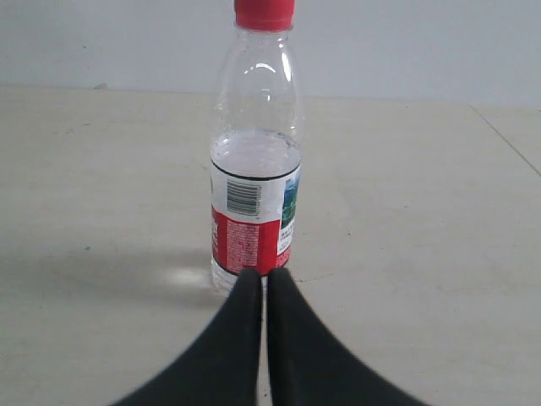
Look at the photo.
- Which object has the greater depth, the spot at pixel (431, 317) or the spot at pixel (334, 140)?
- The spot at pixel (334, 140)
- Which of the spot at pixel (449, 178) and the spot at pixel (355, 326) is the camera farther from?
- The spot at pixel (449, 178)
- how far the spot at pixel (334, 140) from the spot at pixel (394, 202)
Don't use digits.
- Fourteen centimetres
- please estimate depth for the spot at pixel (303, 247)
Don't use digits.
- Forty centimetres
- Tell me how far it is between the spot at pixel (303, 247) and the spot at pixel (101, 90). Don't use digits.
- Forty-six centimetres
- Find the distance between the spot at pixel (101, 90) and the camera. Don't use digits.
- Sixty-seven centimetres
